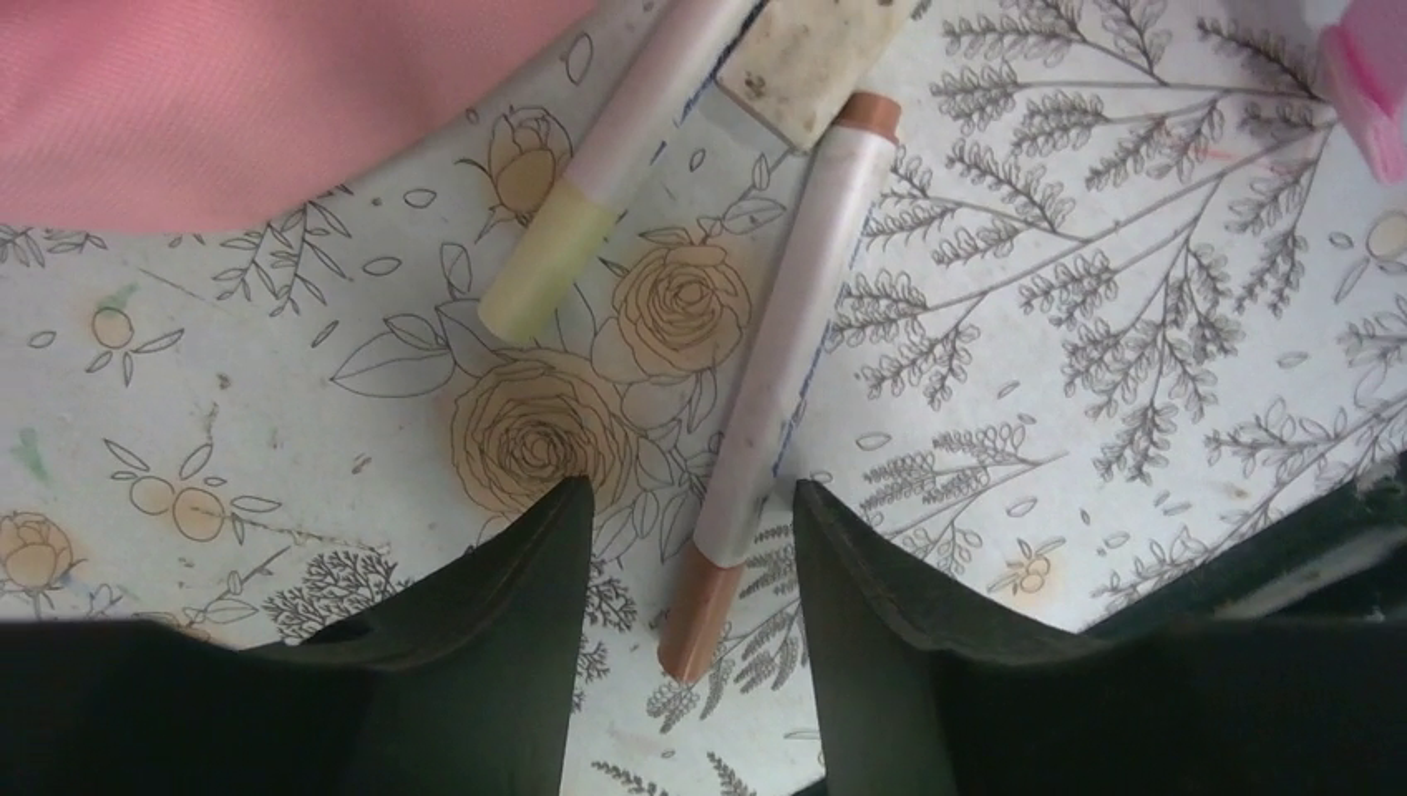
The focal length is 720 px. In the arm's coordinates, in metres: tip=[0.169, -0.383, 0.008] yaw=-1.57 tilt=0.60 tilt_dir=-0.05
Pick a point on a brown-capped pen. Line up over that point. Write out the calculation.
Brown-capped pen: at (780, 365)
Spot straight below the gripper: (696, 493)
Error right in the picture ≈ 0.017 m
Error up in the picture ≈ 0.028 m
Picture right, in the arm's axes = (cos(yaw), sin(yaw)) = (cos(-1.57), sin(-1.57)) = (0.001, -1.000)
Picture up, in the arm's axes = (-sin(yaw), cos(yaw)) = (1.000, 0.001)
Move = error right · picture right + error up · picture up = 0.017 · (0.001, -1.000) + 0.028 · (1.000, 0.001) = (0.028, -0.017) m
Target = tip + move = (0.169, -0.383) + (0.028, -0.017) = (0.197, -0.400) m
Length of the move = √(0.028² + (-0.017)²) = 0.033 m
Lined up before moving (within 0.02 m)? 0.033 ≥ 0.02, so no
